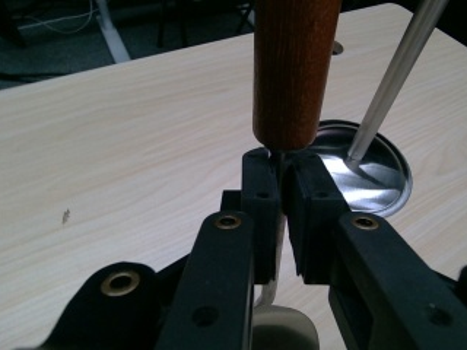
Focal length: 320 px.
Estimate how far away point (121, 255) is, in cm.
28.7
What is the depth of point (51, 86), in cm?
40.7
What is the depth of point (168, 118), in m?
0.393
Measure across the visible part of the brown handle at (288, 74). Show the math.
Real span ≈ 1.9 cm
Endpoints: (253, 74), (325, 75)
Span in the image = √((325 - 253)² + (75 - 74)²) = 72 px
